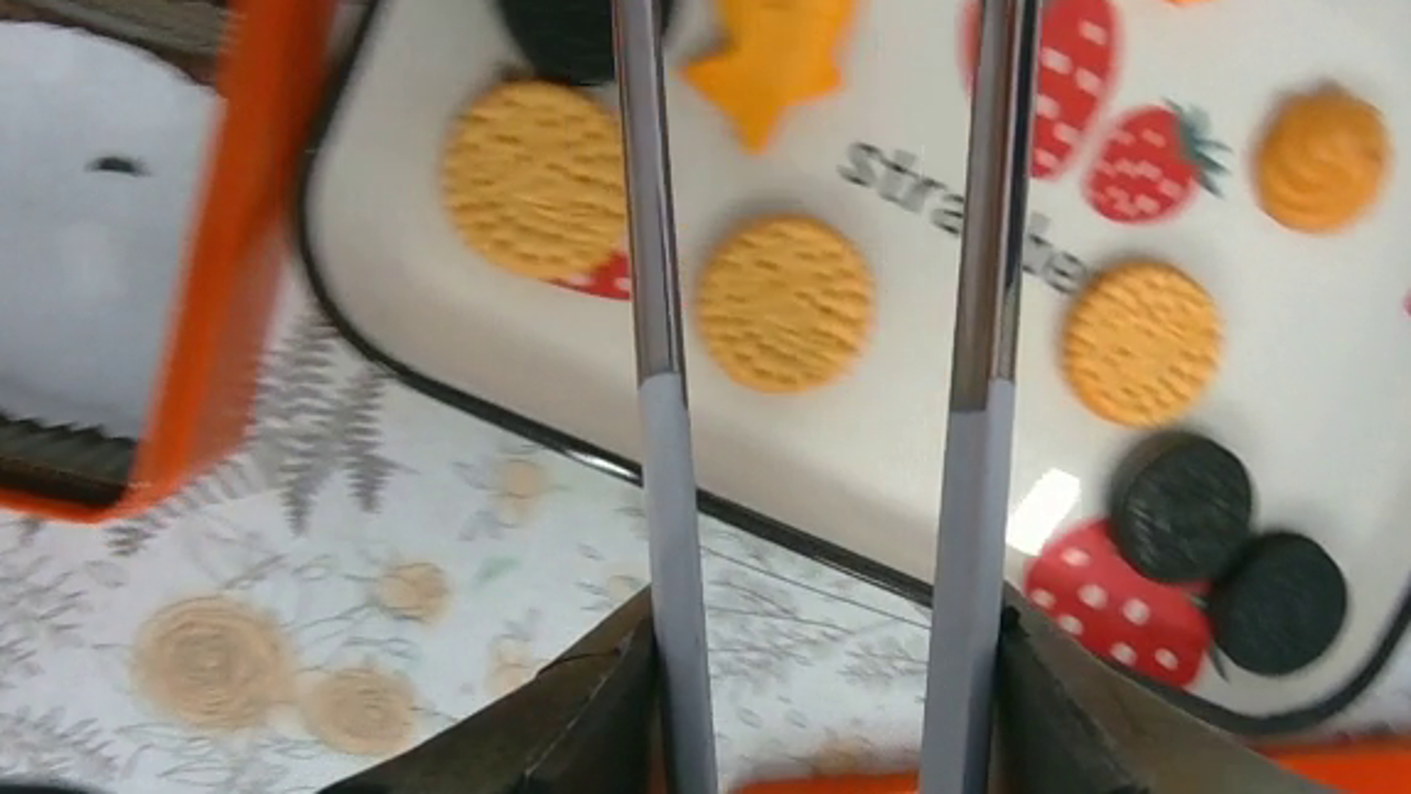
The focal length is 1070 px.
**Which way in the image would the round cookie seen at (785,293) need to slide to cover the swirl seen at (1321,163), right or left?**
Right.

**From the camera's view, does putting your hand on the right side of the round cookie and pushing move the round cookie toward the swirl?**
No.

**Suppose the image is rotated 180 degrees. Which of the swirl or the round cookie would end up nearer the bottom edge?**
The swirl.

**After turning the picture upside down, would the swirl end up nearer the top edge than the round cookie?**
No.

